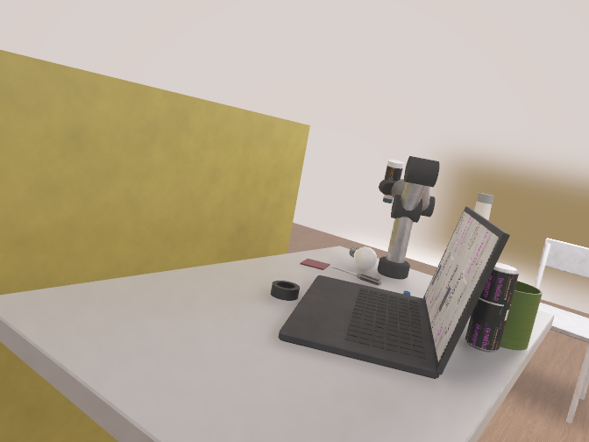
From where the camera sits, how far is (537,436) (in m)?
2.14

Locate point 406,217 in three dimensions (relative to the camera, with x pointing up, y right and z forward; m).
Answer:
(0.007, 0.253, 1.043)

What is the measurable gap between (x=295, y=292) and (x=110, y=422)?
401mm

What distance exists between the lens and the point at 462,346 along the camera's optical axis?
0.72m

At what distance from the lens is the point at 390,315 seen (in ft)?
2.51

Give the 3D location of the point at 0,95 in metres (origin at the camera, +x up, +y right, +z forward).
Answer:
(0.192, -0.447, 0.737)

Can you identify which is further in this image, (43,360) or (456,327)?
(456,327)

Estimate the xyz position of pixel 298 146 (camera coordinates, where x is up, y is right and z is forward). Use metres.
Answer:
(0.216, 0.012, 1.348)

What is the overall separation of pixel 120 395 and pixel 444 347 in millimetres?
385

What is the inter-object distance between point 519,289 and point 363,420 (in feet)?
1.53

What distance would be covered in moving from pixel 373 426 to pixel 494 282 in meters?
0.34

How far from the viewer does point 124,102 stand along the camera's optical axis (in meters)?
0.90

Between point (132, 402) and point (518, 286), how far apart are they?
653 millimetres

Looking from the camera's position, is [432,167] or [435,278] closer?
[435,278]

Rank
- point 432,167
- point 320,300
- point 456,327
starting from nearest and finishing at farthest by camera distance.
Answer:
1. point 456,327
2. point 320,300
3. point 432,167

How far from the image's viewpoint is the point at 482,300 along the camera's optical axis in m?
0.71

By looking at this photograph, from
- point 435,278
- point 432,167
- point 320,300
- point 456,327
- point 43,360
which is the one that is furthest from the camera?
point 432,167

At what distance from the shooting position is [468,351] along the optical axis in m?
0.70

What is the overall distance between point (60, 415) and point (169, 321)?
0.51 meters

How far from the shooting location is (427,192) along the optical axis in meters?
1.05

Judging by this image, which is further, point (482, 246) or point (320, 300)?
point (320, 300)

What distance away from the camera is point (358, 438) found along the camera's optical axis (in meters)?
0.44

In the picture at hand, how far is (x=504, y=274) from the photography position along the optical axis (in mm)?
687
